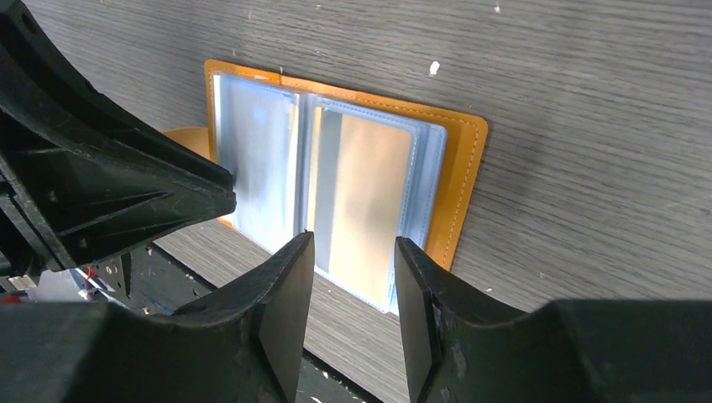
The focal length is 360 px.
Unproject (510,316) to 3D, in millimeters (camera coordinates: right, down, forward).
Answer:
(31, 24, 75)

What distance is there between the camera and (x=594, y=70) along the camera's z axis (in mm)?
117

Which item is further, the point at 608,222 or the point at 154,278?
the point at 154,278

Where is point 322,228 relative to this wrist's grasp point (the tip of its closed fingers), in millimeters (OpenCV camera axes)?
(-15, -3, 39)

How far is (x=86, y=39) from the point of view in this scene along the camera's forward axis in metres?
0.27

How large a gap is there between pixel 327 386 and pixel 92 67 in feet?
0.97

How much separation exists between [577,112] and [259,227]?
168mm

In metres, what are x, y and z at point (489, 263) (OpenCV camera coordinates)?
(0.057, 0.026, 0.156)

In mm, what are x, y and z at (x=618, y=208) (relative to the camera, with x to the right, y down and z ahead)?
(90, 2, 125)

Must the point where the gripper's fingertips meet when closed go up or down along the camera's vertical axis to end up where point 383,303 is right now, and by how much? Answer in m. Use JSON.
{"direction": "down", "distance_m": 0.034}

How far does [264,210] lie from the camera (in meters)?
0.21

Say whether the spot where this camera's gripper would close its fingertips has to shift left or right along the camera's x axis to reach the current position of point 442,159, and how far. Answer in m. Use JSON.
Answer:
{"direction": "right", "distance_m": 0.038}

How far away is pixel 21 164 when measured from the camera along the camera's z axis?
0.443ft

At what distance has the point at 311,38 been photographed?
6.60 inches

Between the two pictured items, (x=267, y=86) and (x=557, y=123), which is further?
(x=267, y=86)

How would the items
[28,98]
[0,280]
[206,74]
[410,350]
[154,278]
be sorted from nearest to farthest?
[410,350], [28,98], [0,280], [206,74], [154,278]

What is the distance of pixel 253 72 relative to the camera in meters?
0.19

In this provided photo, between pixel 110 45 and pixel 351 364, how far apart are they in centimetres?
27.6

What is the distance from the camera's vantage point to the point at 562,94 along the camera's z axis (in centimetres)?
12.3

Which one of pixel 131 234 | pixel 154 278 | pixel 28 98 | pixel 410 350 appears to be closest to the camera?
pixel 410 350

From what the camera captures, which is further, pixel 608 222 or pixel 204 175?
pixel 204 175

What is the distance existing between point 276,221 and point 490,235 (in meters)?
0.11

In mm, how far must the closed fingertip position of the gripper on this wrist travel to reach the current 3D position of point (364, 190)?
30

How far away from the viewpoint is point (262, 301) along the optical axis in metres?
0.08

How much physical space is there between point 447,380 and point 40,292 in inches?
28.08

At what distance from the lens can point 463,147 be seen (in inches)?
5.68

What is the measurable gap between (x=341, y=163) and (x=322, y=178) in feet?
0.05
